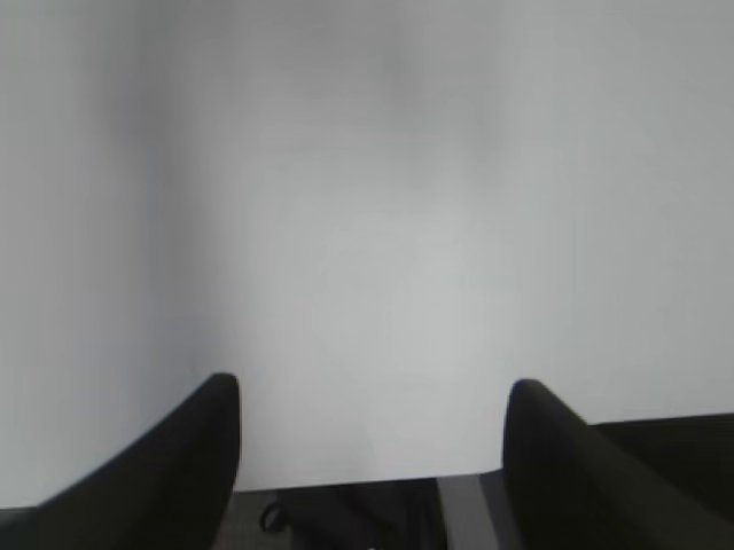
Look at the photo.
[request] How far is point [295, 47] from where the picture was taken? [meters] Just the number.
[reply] 0.240
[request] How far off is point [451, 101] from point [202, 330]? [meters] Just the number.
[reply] 0.160
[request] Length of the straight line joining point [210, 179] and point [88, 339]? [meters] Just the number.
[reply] 0.104
